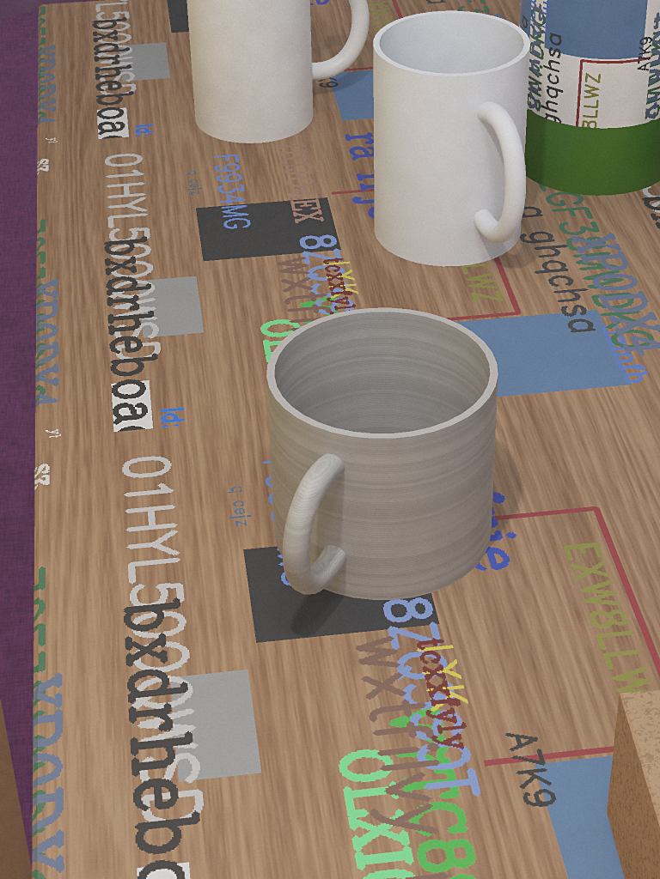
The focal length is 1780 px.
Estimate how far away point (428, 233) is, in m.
0.89
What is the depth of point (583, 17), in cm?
90.0
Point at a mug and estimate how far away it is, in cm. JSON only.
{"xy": [381, 484], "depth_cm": 66.5}
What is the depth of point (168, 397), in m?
0.81
